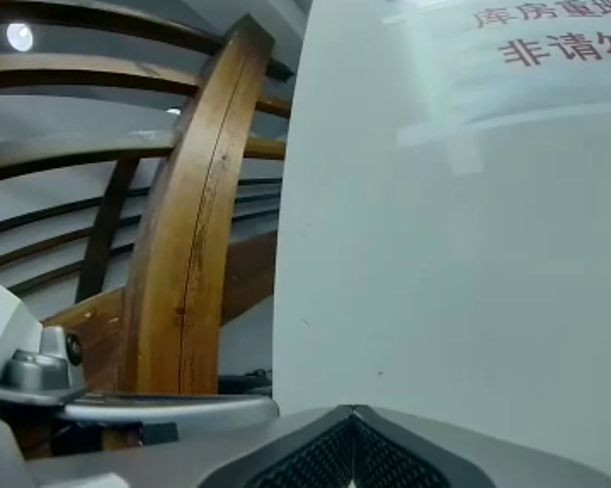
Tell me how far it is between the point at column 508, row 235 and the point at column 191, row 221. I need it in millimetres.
517
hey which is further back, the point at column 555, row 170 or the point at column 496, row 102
point at column 496, row 102
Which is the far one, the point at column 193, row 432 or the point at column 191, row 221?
point at column 191, row 221
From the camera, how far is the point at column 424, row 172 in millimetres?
164
